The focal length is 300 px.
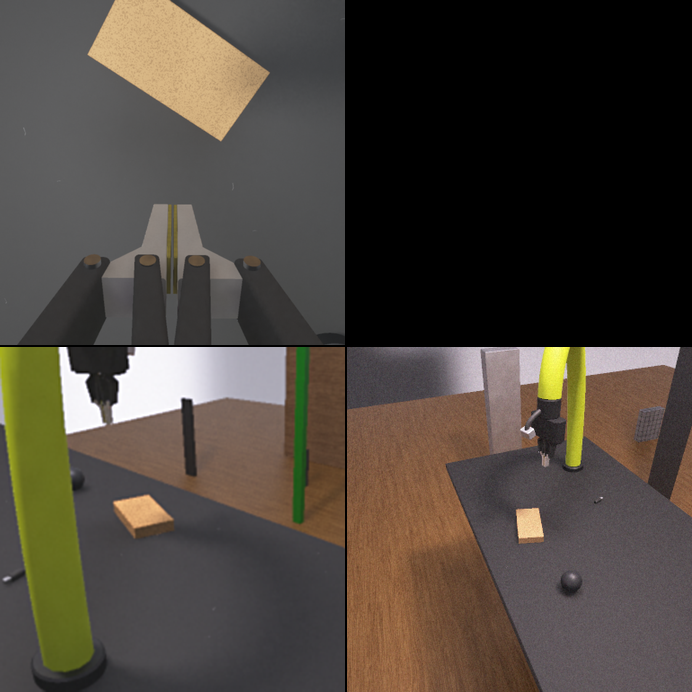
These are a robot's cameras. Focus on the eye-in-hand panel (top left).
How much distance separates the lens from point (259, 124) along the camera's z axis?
32.1 centimetres

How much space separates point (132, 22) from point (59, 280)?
0.322 meters

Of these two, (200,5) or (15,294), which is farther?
(15,294)

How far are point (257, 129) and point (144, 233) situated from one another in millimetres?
181

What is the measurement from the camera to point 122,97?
0.314 meters

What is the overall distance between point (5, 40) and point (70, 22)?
0.068 m

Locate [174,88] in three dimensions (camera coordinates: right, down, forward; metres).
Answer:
(0.001, -0.081, 0.287)

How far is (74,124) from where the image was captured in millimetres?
324

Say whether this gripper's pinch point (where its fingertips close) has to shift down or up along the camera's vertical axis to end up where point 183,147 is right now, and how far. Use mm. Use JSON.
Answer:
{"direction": "up", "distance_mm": 46}

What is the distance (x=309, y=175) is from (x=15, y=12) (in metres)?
0.348

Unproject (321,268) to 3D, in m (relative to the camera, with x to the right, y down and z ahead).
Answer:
(0.189, 0.123, 0.381)

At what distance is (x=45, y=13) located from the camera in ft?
0.947

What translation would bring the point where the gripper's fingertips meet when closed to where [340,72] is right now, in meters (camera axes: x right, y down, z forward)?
(0.170, -0.120, 0.183)

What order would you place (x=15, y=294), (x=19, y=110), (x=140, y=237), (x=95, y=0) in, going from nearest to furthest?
(x=95, y=0) → (x=19, y=110) → (x=140, y=237) → (x=15, y=294)

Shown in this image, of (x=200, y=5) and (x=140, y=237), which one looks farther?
(x=140, y=237)

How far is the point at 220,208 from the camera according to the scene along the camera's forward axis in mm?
355

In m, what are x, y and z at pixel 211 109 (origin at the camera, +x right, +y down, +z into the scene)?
(0.038, -0.062, 0.293)

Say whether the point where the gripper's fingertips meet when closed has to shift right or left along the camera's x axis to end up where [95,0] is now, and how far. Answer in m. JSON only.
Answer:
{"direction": "left", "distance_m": 0.073}

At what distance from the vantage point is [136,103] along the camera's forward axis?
31.6 centimetres

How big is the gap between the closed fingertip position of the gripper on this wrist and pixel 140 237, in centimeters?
25.8

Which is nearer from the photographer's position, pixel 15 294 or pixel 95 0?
pixel 95 0

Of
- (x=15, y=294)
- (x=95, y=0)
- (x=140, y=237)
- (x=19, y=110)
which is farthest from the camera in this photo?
(x=15, y=294)

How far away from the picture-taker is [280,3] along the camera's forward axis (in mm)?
283

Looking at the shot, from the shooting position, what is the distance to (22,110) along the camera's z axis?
1.048 ft

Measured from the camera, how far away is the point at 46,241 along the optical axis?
37.3cm

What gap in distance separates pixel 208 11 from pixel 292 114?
5.27 inches

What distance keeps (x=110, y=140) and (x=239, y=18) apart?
0.586ft
